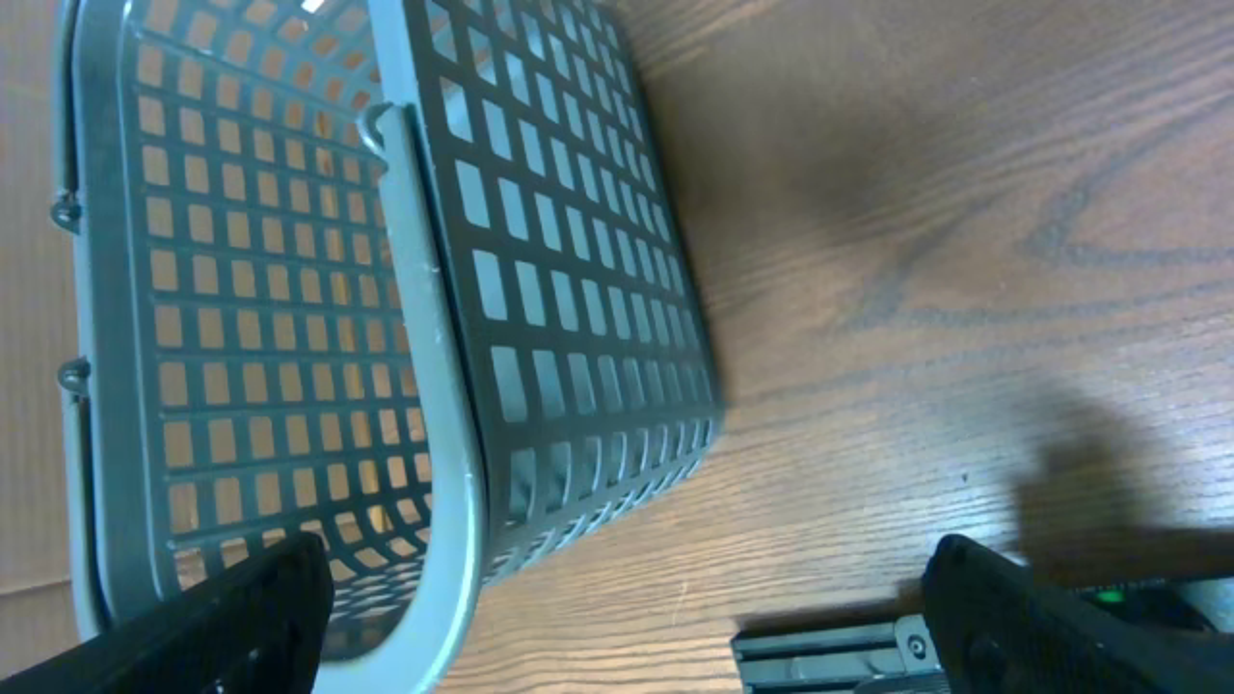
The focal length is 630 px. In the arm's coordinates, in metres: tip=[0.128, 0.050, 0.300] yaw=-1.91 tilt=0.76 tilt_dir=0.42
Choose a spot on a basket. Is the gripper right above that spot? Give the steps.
Basket: pixel (396, 373)
Going straight down, the gripper lands at: (918, 442)
Error right in the picture ≈ -0.306 m
Error up in the picture ≈ 0.038 m
Picture right, in the arm's axes = (cos(yaw), sin(yaw)) = (cos(-1.91), sin(-1.91)) = (-0.333, -0.943)
Picture up, in the arm's axes = (-sin(yaw), cos(yaw)) = (0.943, -0.333)
Move = error right × picture right + error up × picture up = -0.306 × (-0.333, -0.943) + 0.038 × (0.943, -0.333) = (0.138, 0.276) m
Goal = tip + move = (0.128, 0.050) + (0.138, 0.276) = (0.266, 0.326) m
Distance to move = √(0.138² + 0.276²) = 0.309 m
Lined up (within 0.02 m)? 0.309 ≥ 0.02, so no
